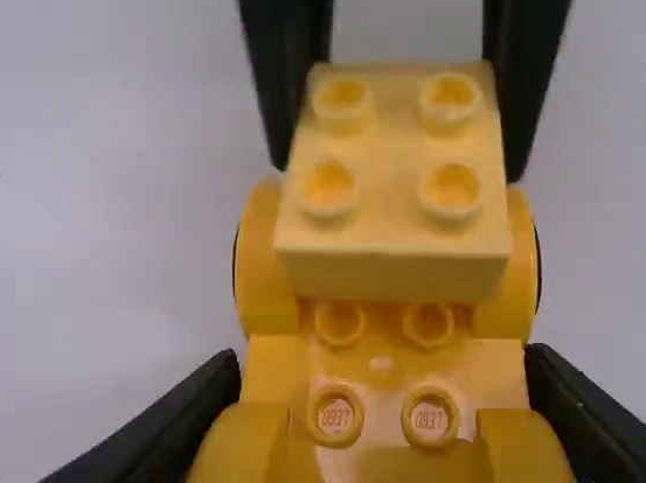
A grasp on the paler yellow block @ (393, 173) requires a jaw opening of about 3.4 cm.
